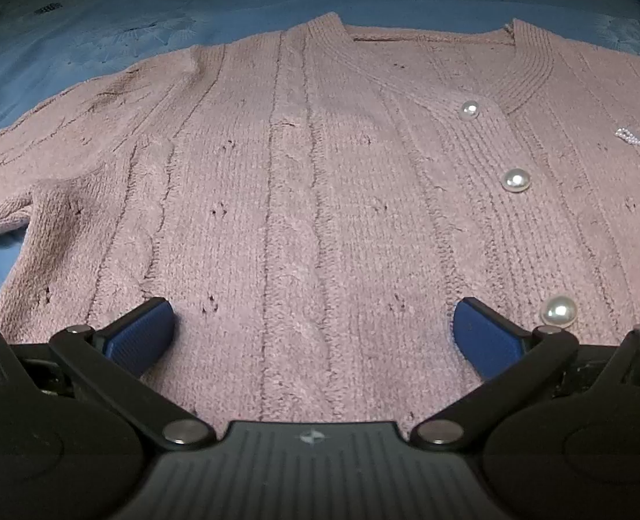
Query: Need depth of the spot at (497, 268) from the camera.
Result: Approx. 0.157 m.
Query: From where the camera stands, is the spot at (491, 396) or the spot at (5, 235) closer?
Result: The spot at (491, 396).
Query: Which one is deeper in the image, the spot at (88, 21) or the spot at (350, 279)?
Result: The spot at (88, 21).
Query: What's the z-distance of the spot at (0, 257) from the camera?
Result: Approx. 0.172 m.
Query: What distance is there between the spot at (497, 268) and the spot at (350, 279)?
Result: Approx. 0.057 m.
